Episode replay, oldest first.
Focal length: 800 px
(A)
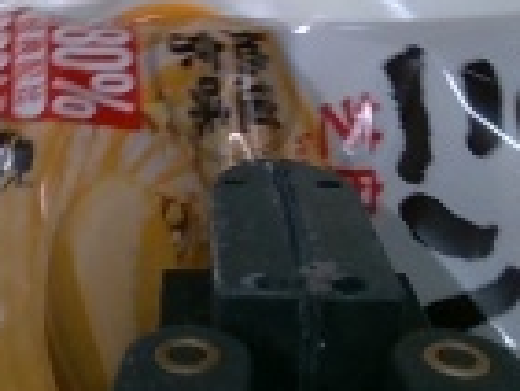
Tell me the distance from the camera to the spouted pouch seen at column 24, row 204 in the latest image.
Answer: 9.3 centimeters
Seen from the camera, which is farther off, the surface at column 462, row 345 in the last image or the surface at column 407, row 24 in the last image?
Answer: the surface at column 407, row 24 in the last image
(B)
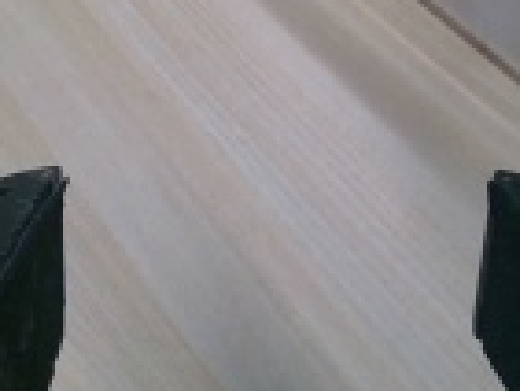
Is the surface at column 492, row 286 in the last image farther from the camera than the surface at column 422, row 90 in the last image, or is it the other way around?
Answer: the surface at column 422, row 90 in the last image
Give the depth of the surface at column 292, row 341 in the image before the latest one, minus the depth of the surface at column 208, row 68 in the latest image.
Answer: -12.4 centimeters
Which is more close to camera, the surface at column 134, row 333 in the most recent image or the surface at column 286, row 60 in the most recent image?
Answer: the surface at column 134, row 333 in the most recent image
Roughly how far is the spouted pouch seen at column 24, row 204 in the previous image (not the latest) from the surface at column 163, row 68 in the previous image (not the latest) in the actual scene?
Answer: 2.4 centimeters
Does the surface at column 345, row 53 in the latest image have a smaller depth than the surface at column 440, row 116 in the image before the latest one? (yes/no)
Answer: no
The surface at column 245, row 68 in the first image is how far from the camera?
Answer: 10.1 centimeters
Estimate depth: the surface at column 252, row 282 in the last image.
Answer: 17.2 centimeters
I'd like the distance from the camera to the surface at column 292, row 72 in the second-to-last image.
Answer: 10.2 centimeters
